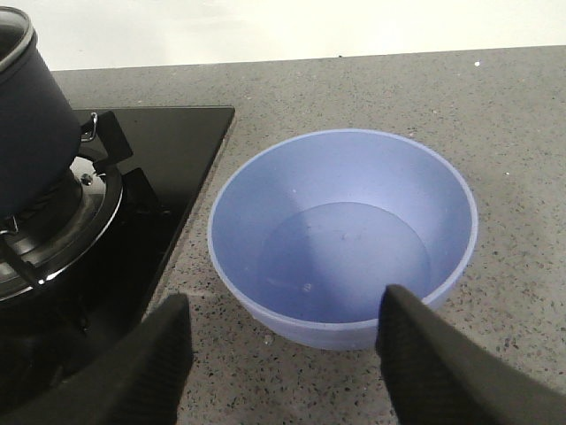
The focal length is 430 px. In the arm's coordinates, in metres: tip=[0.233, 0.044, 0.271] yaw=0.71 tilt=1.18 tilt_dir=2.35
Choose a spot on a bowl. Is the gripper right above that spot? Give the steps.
Bowl: pixel (342, 235)
Spot straight below the gripper: below the image
Offset right in the image ≈ 0.020 m
Offset up in the image ≈ 0.145 m
Image right, in the arm's axes = (cos(yaw), sin(yaw)) = (cos(0.71), sin(0.71)) = (0.758, 0.652)
Image up, in the arm's axes = (-sin(yaw), cos(yaw)) = (-0.652, 0.758)
Move = offset right × image right + offset up × image up = 0.020 × (0.758, 0.652) + 0.145 × (-0.652, 0.758) = (-0.079, 0.123) m
Target = tip + move = (0.233, 0.044) + (-0.079, 0.123) = (0.154, 0.167) m
Distance to move = √((-0.079)² + 0.123²) = 0.146 m
Lined up (within 0.02 m)? 0.146 ≥ 0.02, so no
